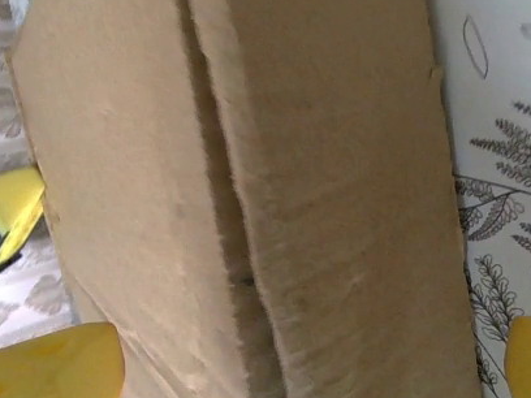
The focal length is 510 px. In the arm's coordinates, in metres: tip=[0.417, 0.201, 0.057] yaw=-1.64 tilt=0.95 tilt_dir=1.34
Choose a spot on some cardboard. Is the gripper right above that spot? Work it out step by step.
Cardboard: pixel (221, 61)
Where the gripper would land: (322, 338)
Offset right in the picture ≈ -0.012 m
Offset up in the picture ≈ 0.051 m
Picture right, in the arm's axes = (cos(yaw), sin(yaw)) = (cos(-1.64), sin(-1.64)) = (-0.069, -0.998)
Picture up, in the arm's axes = (-sin(yaw), cos(yaw)) = (0.998, -0.069)
Move = offset right × picture right + offset up × picture up = -0.012 × (-0.069, -0.998) + 0.051 × (0.998, -0.069) = (0.052, 0.008) m
Target = tip + move = (0.417, 0.201) + (0.052, 0.008) = (0.469, 0.209) m
Distance to move = √(0.052² + 0.008²) = 0.053 m
Lined up (within 0.02 m)? 0.053 ≥ 0.02, so no
